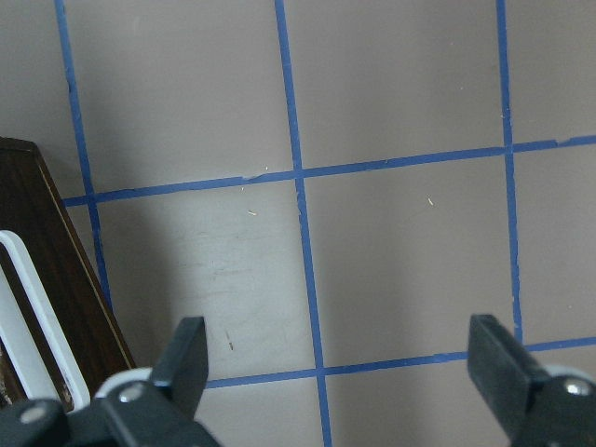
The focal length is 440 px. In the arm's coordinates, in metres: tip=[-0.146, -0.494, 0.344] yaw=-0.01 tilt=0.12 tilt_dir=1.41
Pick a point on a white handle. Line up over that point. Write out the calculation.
White handle: pixel (21, 349)
Spot straight below the gripper: (317, 229)
Error right in the image ≈ -0.230 m
Error up in the image ≈ -0.072 m
Image right, in the arm's axes = (cos(yaw), sin(yaw)) = (cos(-0.01), sin(-0.01)) = (1.000, -0.010)
Image up, in the arm's axes = (-sin(yaw), cos(yaw)) = (0.010, 1.000)
Move = error right × image right + error up × image up = -0.230 × (1.000, -0.010) + (-0.072) × (0.010, 1.000) = (-0.231, -0.070) m
New position = tip + move = (-0.146, -0.494) + (-0.231, -0.070) = (-0.377, -0.564) m
Distance to move = √((-0.231)² + (-0.070)²) = 0.241 m
Lined up to begin with (within 0.02 m)? 0.241 ≥ 0.02, so no
